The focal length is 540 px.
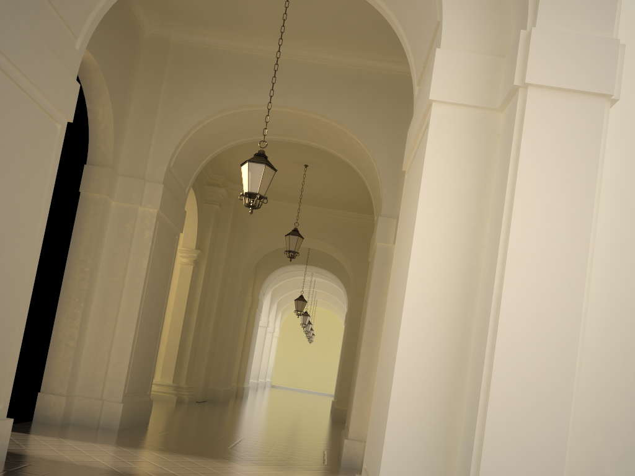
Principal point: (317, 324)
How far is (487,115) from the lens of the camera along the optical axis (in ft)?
13.9

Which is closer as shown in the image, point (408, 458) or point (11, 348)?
point (408, 458)

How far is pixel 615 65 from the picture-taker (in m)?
3.80

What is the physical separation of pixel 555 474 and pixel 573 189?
6.36 feet

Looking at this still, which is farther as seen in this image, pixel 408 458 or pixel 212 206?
pixel 212 206

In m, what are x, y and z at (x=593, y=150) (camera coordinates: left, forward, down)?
(-1.92, 3.78, -1.21)

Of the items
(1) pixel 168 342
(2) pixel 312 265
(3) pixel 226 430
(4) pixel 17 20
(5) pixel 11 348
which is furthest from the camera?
(2) pixel 312 265

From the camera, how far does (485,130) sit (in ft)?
13.8

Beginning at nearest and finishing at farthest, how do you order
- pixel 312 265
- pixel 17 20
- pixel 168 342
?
pixel 17 20 < pixel 168 342 < pixel 312 265

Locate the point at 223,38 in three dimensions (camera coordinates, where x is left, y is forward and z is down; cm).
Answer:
(155, 896, -473)

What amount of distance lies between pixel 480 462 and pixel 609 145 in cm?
395

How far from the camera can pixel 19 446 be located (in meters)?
6.21

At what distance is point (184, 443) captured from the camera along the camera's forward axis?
8.23 m

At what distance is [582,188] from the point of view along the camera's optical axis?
376 centimetres

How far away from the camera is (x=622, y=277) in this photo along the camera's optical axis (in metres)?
5.50

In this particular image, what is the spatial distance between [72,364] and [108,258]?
5.75ft

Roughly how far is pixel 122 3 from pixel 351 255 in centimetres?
1044

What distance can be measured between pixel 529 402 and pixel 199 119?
742cm

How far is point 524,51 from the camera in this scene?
12.7 feet

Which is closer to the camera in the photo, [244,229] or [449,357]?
[449,357]

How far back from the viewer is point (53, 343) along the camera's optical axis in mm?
8231

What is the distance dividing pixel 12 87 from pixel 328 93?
5.38 m

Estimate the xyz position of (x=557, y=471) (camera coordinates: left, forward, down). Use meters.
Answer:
(-1.58, 3.58, 0.97)
